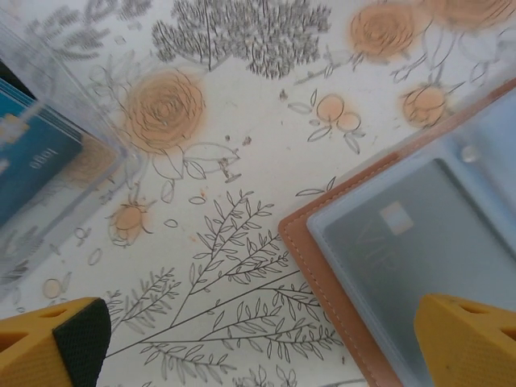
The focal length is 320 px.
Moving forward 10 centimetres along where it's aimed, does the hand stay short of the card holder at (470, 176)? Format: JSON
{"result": false}
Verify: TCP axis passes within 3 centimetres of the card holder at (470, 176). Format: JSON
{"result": false}
